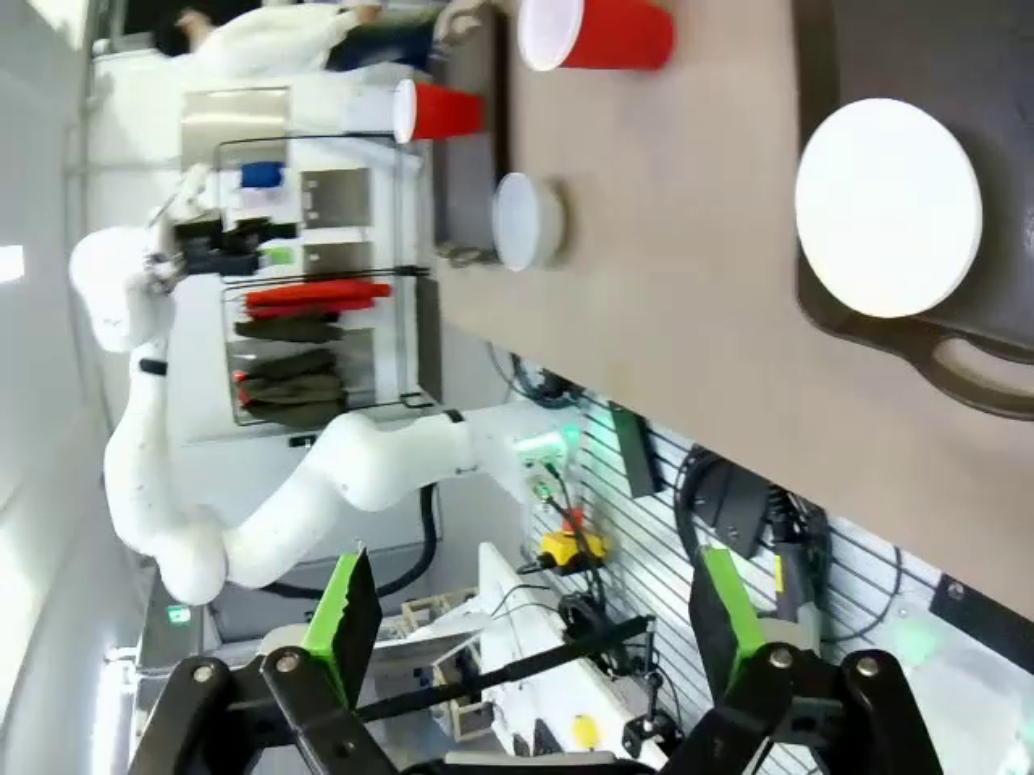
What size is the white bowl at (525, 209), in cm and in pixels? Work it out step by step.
Actual size: about 10.0 cm
Edge pixels: (529, 176), (529, 265)
Size in the image = 265 - 176 = 89 px
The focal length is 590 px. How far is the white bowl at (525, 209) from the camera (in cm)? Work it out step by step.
Distance from the camera = focal length * actual size / size in the image = 590 * 10.0 / 89 = 66.3 cm
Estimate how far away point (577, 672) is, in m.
0.943
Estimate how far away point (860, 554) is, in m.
0.494
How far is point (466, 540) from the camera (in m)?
4.526
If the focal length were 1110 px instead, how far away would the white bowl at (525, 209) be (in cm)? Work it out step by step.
Distance from the camera = focal length * actual size / size in the image = 1110 * 10.0 / 89 = 124.7 cm
